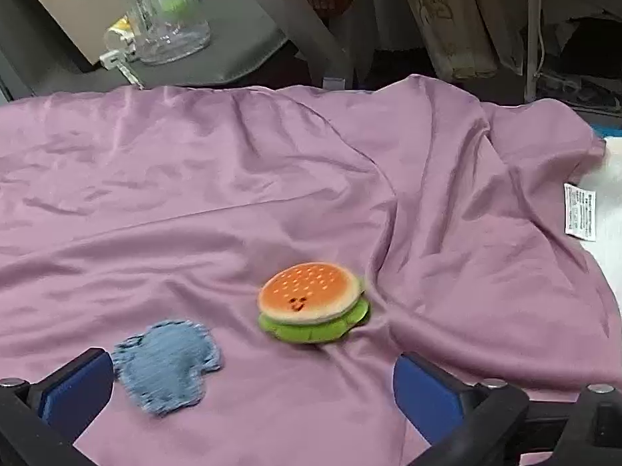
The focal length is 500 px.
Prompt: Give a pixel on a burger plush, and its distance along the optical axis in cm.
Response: (312, 302), 26.4 cm

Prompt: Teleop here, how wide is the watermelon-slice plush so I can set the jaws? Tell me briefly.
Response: No watermelon-slice plush in view, so I can't say.

